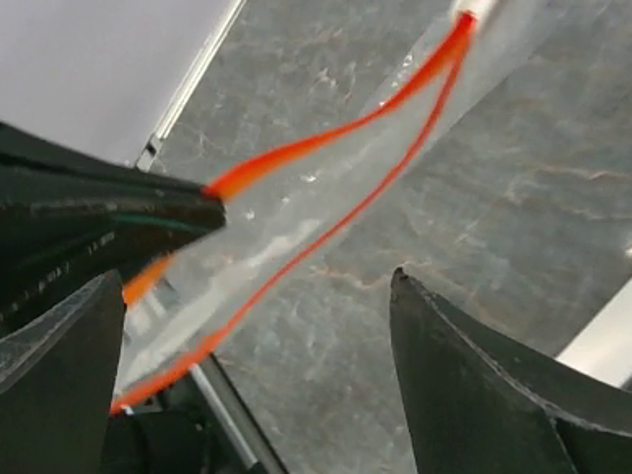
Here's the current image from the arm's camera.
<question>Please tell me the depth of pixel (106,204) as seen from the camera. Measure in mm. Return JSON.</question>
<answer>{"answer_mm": 191}</answer>
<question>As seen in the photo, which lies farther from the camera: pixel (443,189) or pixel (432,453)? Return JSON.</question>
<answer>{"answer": "pixel (443,189)"}</answer>
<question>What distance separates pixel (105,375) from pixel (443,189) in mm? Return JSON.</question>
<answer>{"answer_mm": 310}</answer>
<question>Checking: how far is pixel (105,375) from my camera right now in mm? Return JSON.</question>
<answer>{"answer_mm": 128}</answer>
